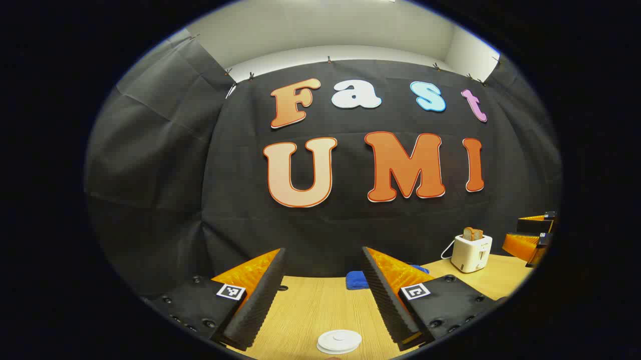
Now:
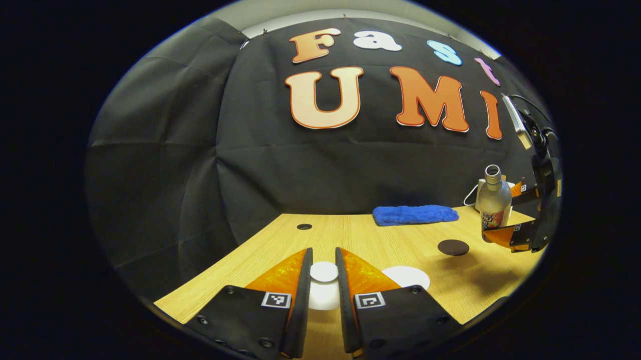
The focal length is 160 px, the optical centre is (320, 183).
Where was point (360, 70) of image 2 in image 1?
[334, 141]
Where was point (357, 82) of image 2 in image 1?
[330, 156]
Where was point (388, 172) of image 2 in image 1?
[359, 244]
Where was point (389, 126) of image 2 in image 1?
[361, 202]
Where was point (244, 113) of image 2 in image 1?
[227, 181]
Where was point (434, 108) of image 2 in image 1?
[409, 177]
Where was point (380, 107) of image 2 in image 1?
[352, 184]
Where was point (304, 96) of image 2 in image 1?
[280, 172]
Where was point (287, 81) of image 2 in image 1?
[265, 151]
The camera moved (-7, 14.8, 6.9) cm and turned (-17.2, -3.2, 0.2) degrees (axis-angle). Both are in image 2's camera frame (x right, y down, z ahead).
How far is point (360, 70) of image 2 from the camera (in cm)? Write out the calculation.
Match in image 1: (334, 141)
Lens distortion: too large to triangulate
Estimated depth ~ 50.3 cm
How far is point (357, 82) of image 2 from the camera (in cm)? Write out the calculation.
Match in image 1: (330, 156)
Lens distortion: too large to triangulate
Estimated depth ~ 52.4 cm
